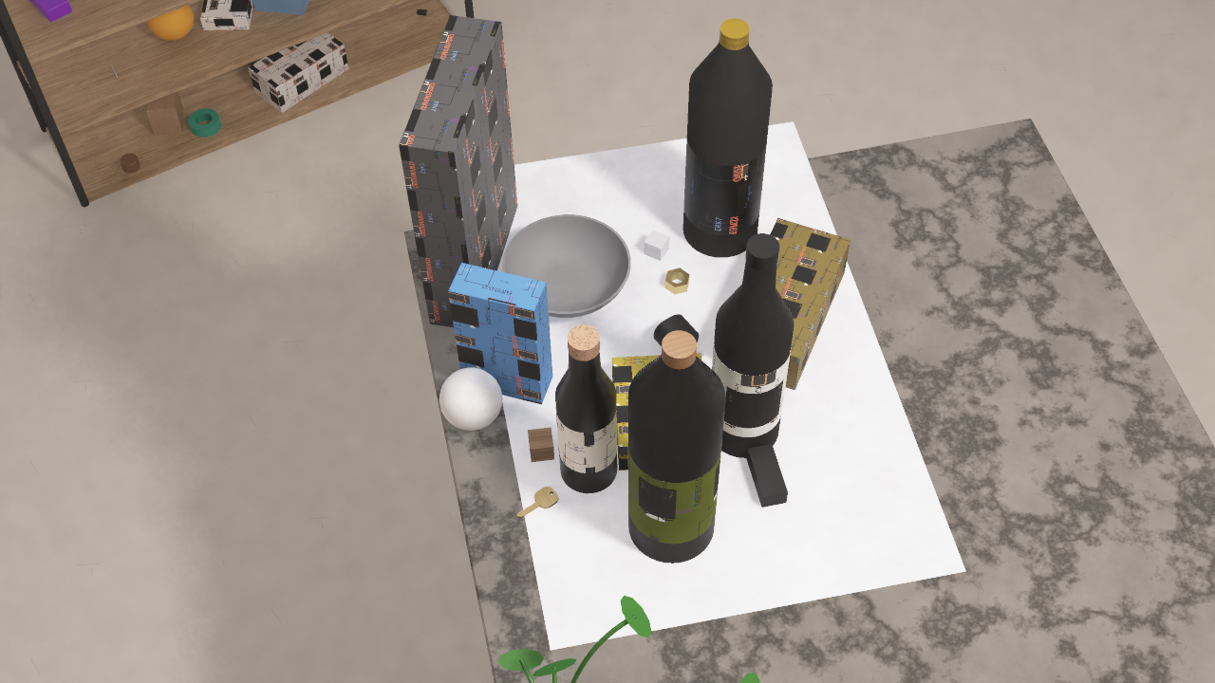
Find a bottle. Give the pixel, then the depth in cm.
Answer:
[587,415], 146.9 cm

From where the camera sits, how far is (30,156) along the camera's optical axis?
288.9 centimetres

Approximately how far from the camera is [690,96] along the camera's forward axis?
1609 mm

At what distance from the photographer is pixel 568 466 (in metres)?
1.55

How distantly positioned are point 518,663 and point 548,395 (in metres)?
0.44

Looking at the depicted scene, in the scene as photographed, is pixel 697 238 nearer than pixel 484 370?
No

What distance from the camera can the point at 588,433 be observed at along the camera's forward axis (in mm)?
1491

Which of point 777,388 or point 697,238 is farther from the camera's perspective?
point 697,238

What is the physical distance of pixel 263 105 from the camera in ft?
9.68

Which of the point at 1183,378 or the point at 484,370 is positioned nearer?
the point at 484,370

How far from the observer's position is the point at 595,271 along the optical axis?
1.75 meters

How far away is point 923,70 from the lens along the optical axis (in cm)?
300.0

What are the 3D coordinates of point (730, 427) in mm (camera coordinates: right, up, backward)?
(126, -88, -1567)

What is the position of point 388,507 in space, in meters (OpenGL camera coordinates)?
(-0.348, -0.263, -2.422)

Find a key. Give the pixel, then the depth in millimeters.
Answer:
[541,501], 1573 millimeters

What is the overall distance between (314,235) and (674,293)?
3.940 ft

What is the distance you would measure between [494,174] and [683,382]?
44.9 cm

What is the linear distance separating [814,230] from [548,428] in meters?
0.38

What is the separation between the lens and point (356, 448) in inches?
97.98
